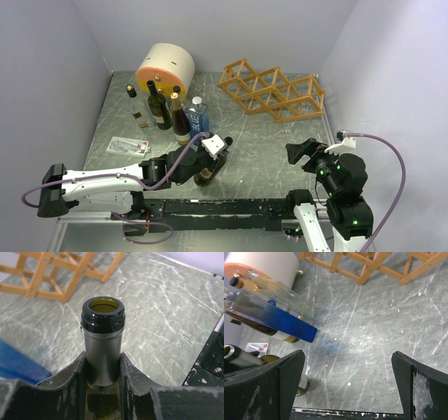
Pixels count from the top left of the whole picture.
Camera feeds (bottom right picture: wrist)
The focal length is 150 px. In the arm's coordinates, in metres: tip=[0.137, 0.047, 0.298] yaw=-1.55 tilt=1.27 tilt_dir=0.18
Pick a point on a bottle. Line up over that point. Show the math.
Bottle: at (237, 355)
Where the gripper would land: (401, 378)
Error right in the picture ≈ -0.213 m
Error up in the picture ≈ 0.020 m
Picture right, in the arm's axes = (cos(yaw), sin(yaw)) = (cos(-1.55), sin(-1.55)) = (0.021, -1.000)
Picture up, in the arm's axes = (-sin(yaw), cos(yaw)) = (1.000, 0.021)
Move = error right · picture right + error up · picture up = -0.213 · (0.021, -1.000) + 0.020 · (1.000, 0.021) = (0.016, 0.213) m
New position = tip + move = (0.137, 0.047) + (0.016, 0.213) = (0.153, 0.260) m
Distance to move = √(0.016² + 0.213²) = 0.214 m
Lined up already (within 0.02 m)? 0.214 ≥ 0.02, so no
